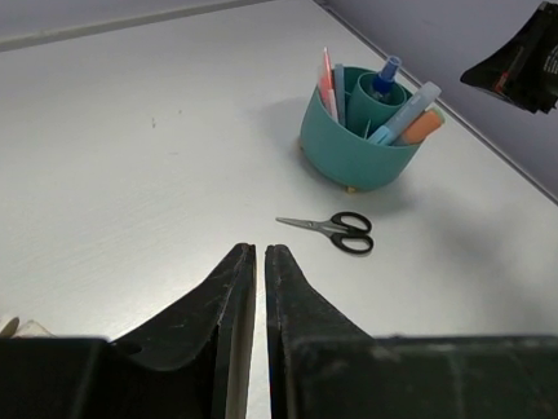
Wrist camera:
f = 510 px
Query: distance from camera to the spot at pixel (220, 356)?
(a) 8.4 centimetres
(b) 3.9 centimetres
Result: a
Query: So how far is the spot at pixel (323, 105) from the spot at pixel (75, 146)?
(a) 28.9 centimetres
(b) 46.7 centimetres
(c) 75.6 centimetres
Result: a
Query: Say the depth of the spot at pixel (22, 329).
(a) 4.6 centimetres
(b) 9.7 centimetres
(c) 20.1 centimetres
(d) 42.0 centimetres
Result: d
